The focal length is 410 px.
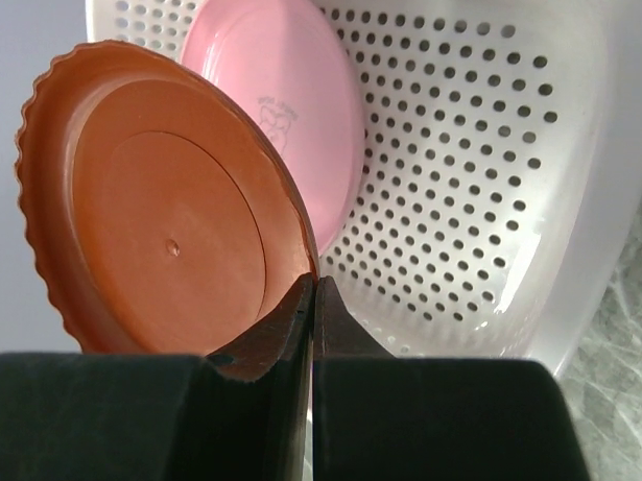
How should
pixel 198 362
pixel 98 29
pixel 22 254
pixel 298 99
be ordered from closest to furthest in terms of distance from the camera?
pixel 198 362, pixel 298 99, pixel 98 29, pixel 22 254

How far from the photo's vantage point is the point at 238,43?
11.77 inches

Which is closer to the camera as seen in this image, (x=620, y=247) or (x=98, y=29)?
(x=620, y=247)

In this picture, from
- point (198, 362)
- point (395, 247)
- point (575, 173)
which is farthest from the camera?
point (395, 247)

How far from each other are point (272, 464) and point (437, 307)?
19.3cm

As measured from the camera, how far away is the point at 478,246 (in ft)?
0.71

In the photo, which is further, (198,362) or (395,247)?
(395,247)

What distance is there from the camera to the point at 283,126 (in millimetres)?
296

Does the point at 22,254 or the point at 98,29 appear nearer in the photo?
the point at 98,29

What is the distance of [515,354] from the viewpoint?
220 mm

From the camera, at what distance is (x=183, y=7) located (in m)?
0.32

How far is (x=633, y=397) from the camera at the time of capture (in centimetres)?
18.6

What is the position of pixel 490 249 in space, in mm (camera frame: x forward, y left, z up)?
(214, -89, -5)

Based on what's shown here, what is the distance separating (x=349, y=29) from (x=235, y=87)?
0.11 metres

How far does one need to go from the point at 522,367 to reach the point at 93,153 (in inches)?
8.43

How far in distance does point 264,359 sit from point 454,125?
17.7 centimetres

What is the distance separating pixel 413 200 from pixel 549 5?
11.3 cm

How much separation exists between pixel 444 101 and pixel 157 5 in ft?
0.78

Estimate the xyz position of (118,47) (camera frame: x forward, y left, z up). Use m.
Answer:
(0.152, 0.075, 0.072)

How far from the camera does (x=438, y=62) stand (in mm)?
209

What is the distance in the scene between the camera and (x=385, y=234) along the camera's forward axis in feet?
0.85

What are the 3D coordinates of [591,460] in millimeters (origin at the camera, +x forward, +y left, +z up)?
(207, -140, -114)

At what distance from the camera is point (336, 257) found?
0.30 m
